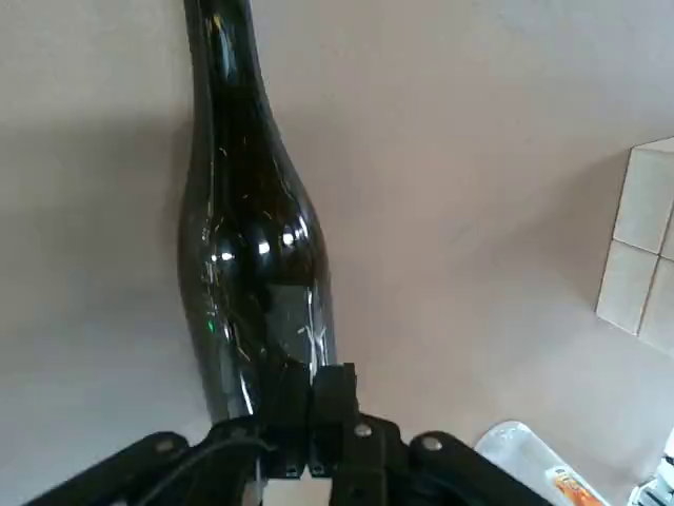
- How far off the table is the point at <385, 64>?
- approximately 0.0 centimetres
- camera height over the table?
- approximately 25.7 centimetres
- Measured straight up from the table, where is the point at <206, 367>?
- approximately 6.0 centimetres
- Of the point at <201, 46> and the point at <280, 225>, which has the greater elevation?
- the point at <280, 225>
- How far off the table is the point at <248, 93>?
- approximately 4.1 centimetres
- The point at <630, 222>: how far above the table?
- approximately 1.6 centimetres
